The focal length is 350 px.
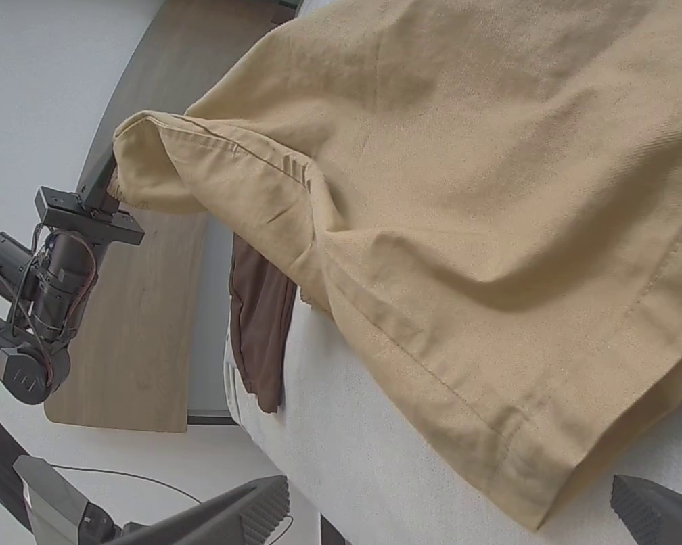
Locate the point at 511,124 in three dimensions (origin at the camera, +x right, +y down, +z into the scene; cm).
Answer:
(6.1, -5.9, 11.8)

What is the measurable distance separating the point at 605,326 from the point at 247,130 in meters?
0.247

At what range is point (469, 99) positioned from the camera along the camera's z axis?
14.0 cm

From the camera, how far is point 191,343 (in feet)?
3.076

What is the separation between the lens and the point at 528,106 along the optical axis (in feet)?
0.375

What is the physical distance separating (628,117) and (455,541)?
0.692 feet

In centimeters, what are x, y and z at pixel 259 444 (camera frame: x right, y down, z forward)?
(-16.1, 30.3, 60.7)

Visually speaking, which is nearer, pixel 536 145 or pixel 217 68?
pixel 536 145

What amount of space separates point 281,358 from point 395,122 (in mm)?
362

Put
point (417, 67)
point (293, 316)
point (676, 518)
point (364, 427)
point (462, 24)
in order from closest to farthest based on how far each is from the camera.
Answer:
point (676, 518), point (462, 24), point (417, 67), point (364, 427), point (293, 316)

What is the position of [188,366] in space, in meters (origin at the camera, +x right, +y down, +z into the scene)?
(-0.414, 0.235, 0.919)

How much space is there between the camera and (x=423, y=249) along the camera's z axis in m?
0.126

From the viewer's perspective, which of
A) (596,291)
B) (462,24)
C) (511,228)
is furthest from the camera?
(462,24)

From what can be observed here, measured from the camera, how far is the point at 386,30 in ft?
0.560

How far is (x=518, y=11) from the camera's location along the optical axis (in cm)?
11.4

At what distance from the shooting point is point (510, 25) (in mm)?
118

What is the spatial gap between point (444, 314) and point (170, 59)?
4.320ft

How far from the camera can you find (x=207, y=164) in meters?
0.246

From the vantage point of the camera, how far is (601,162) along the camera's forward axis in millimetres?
83

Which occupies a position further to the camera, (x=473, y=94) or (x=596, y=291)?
(x=473, y=94)

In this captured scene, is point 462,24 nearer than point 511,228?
No

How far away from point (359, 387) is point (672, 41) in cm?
27.7

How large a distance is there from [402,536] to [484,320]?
0.177 meters
